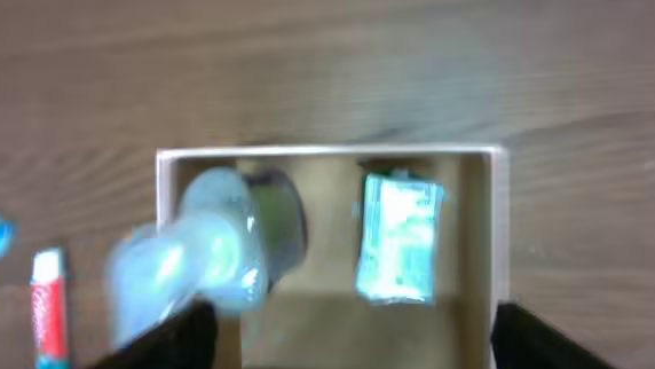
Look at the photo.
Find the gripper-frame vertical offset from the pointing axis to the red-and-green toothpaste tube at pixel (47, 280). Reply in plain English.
The up/down offset of the red-and-green toothpaste tube at pixel (47, 280) from the tool axis, in the gripper's frame, is 13.0 cm down.

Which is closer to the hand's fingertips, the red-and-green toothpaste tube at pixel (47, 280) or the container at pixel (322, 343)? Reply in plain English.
Considering the red-and-green toothpaste tube and the container, the one nearest the gripper tips turns out to be the container.

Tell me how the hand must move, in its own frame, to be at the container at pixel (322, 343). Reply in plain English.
The hand-frame displacement from the fingertips to the container at pixel (322, 343) is 2.2 cm left, 17.3 cm down and 15.3 cm forward.

